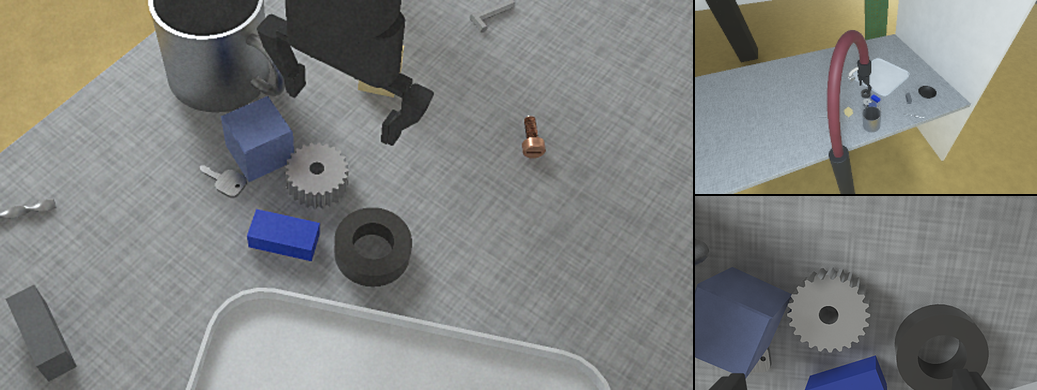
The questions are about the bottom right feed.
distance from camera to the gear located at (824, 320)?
19 cm
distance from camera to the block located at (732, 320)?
17 cm
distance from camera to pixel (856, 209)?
19 cm
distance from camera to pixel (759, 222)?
19 cm
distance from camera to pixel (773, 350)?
22 cm
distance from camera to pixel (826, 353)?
22 cm
